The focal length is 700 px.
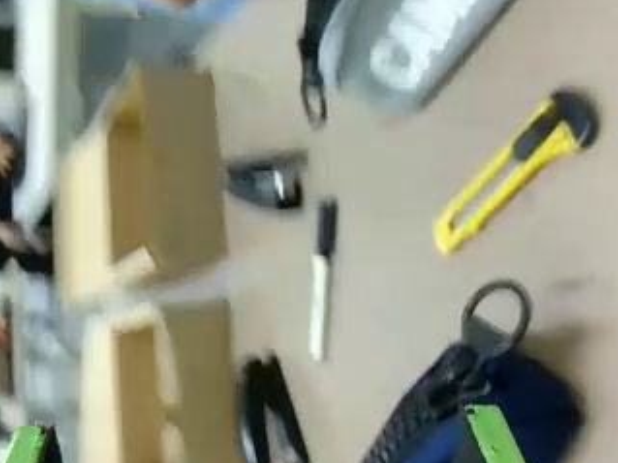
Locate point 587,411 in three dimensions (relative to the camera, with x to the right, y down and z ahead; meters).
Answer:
(0.155, 0.096, 0.360)

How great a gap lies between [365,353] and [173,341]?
25.4 centimetres

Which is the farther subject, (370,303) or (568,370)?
(370,303)

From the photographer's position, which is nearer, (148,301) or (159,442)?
(159,442)

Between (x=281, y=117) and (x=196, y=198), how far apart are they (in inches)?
6.21

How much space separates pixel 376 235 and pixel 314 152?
0.387 ft

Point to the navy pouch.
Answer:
[448, 456]

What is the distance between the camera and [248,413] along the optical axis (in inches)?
24.55

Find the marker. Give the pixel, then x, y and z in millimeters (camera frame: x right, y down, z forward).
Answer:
(322, 279), at (12, 40, 587)

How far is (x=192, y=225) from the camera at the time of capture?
0.76 metres

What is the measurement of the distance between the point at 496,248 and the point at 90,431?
2.408 feet

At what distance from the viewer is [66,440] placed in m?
2.32

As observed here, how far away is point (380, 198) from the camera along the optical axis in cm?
53.0

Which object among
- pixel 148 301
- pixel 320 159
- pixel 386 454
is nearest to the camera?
pixel 386 454

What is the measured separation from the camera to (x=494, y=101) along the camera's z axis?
424 mm

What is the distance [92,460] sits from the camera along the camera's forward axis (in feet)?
3.04

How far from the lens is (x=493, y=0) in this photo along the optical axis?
0.40 meters

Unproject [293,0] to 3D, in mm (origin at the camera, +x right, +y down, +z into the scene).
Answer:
(-11, -217, 644)

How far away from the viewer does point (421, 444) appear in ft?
1.16
